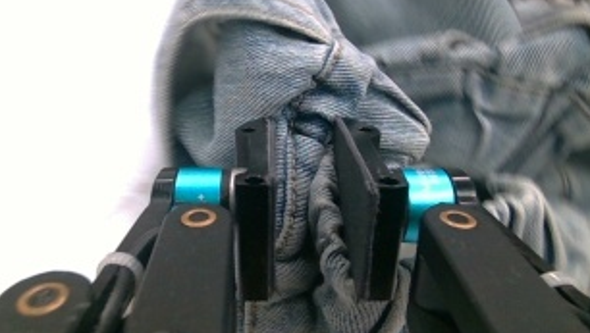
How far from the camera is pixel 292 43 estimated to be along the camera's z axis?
12.7 centimetres

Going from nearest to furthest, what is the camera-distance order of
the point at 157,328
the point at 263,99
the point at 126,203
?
the point at 157,328
the point at 263,99
the point at 126,203

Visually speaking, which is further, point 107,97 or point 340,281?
point 107,97

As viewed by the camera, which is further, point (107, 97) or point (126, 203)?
point (107, 97)

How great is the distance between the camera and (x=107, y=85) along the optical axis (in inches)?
8.76

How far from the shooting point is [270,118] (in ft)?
0.394

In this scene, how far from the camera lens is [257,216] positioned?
0.088 m

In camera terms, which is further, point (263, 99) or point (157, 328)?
point (263, 99)

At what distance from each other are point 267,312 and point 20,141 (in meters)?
0.148

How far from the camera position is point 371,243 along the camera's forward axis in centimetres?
8.8

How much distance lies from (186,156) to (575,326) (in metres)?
0.130

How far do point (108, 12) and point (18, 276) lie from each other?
0.199 metres

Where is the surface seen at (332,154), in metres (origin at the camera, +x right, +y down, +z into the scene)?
(0.011, -0.003, 0.122)

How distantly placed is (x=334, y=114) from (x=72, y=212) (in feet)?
0.374

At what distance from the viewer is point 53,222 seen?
0.526ft

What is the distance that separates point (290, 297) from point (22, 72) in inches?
7.85

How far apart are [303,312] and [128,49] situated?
205 mm

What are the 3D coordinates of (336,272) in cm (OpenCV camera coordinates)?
(1.0, 2.5, 10.2)

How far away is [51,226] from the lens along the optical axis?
0.159 m

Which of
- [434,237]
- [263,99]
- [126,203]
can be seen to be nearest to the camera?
[434,237]

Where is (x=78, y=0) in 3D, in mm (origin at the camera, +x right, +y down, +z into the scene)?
(-153, -117, 279)

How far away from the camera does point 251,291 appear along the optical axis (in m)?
0.093

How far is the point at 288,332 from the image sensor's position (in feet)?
0.370
